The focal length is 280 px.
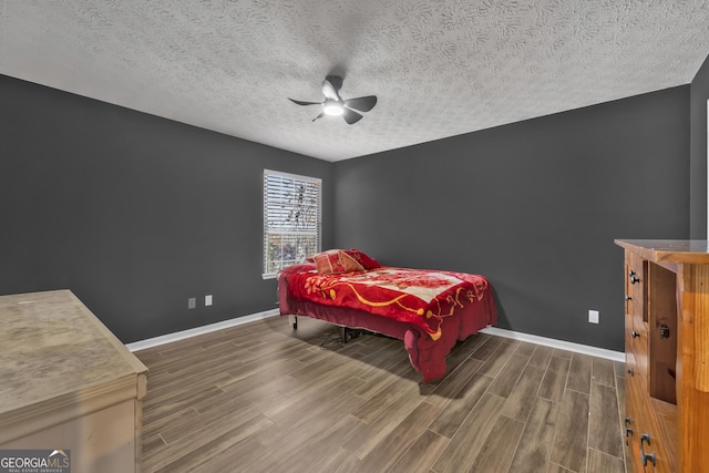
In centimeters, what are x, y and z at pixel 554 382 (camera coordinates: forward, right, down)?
(237, 167, 122)

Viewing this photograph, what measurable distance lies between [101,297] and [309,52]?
3.08 metres

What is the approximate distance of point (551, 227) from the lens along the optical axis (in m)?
3.17

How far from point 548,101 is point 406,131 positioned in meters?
1.55

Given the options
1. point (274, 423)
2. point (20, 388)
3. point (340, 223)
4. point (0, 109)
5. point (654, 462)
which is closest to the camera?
point (20, 388)

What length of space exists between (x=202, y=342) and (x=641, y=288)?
370 cm

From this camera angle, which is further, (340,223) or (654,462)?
(340,223)

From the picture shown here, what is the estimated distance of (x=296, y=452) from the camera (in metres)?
1.63

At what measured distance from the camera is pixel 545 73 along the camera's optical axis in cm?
235

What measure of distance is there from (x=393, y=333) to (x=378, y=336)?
103 centimetres

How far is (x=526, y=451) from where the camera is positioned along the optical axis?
5.39ft

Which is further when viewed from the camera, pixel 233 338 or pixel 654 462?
pixel 233 338

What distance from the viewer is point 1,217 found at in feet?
7.90

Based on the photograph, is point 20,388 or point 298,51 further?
point 298,51

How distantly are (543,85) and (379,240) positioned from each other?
2.90m

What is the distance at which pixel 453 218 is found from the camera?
12.8ft

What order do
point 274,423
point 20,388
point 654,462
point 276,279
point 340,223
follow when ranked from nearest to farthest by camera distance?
point 20,388 < point 654,462 < point 274,423 < point 276,279 < point 340,223

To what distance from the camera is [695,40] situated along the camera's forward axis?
1.94 meters

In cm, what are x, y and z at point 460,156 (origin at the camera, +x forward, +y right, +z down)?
(384, 144, -108)

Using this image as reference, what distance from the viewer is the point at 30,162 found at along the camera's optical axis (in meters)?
2.53

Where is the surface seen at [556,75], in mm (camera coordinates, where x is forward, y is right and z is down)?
(2381, 1702, -1353)

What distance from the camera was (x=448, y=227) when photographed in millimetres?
3949

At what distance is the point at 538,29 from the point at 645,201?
6.76 feet
